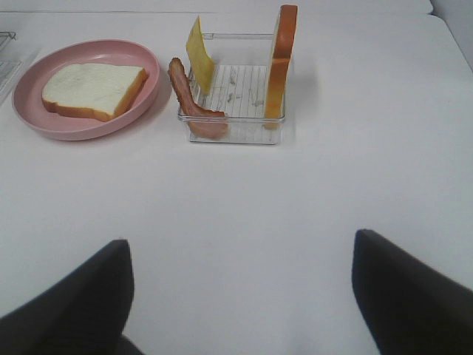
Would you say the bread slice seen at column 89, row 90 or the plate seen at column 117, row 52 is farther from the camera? the plate
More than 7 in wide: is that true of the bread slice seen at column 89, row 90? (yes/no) no
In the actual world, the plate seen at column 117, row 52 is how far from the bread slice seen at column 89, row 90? 11.2 cm
